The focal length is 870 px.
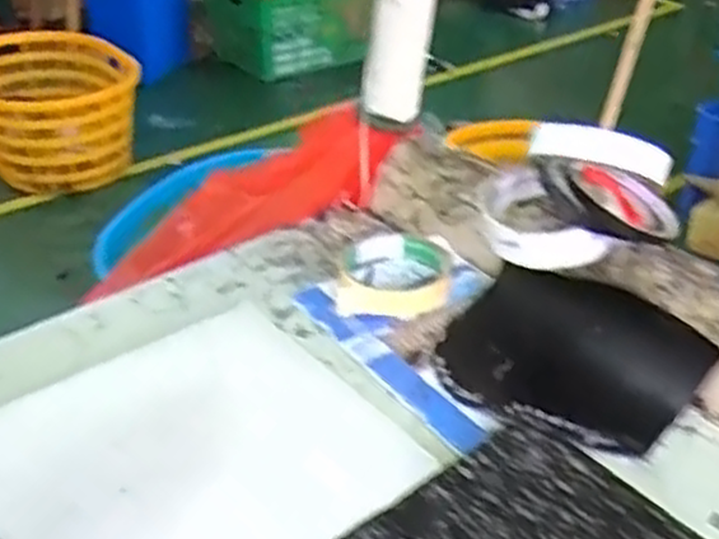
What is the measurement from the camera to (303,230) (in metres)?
0.748

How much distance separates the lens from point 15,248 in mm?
2131

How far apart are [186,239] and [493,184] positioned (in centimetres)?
36.1

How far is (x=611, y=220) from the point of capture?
1.858ft

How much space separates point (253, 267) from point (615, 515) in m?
0.356

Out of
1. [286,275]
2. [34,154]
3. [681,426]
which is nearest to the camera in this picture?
[681,426]

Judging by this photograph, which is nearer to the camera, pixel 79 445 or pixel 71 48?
pixel 79 445

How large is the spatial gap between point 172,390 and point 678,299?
0.328m

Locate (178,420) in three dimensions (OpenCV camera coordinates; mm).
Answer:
(-108, 90, 526)

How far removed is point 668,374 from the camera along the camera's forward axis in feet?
1.866

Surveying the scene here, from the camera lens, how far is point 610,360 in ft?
1.910

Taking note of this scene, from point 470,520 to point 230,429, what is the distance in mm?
156

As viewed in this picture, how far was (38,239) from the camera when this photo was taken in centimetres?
216.3

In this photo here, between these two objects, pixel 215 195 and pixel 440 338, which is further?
pixel 215 195

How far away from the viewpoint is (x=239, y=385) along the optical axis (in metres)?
0.553

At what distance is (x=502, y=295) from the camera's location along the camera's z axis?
62.9 centimetres

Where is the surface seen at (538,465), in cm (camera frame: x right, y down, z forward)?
(10.1, 11.0, 48.7)

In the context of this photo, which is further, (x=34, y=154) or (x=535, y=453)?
(x=34, y=154)

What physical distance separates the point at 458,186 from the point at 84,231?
1.620 metres

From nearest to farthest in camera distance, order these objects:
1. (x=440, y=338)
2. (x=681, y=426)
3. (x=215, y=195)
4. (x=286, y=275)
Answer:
(x=681, y=426), (x=440, y=338), (x=286, y=275), (x=215, y=195)

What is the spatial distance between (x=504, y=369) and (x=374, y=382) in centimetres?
8.7

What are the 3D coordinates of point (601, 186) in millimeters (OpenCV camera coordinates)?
(165, -57, 591)

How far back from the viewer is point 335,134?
0.752m
